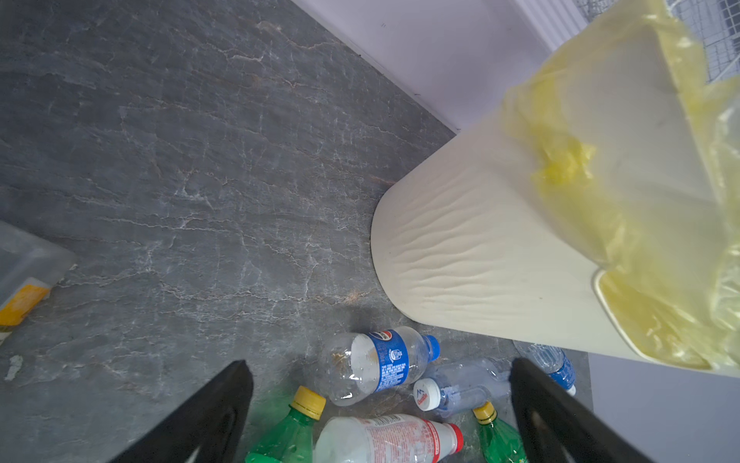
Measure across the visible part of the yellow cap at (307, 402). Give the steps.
Real span ≈ 2.9 cm
Edges: (294, 395), (322, 410)
Span in the image = √((322 - 294)² + (410 - 395)²) = 32 px
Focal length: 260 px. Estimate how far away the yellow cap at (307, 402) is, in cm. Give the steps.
Distance from the camera = focal length · real span / span in the image = 260 · 2.9 / 32 = 23.6 cm
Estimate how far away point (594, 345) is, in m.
0.19
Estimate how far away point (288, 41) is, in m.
0.37
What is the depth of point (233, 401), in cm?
8.5
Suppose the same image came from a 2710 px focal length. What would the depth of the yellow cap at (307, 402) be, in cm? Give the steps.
Distance from the camera = focal length · real span / span in the image = 2710 · 2.9 / 32 = 245.6 cm
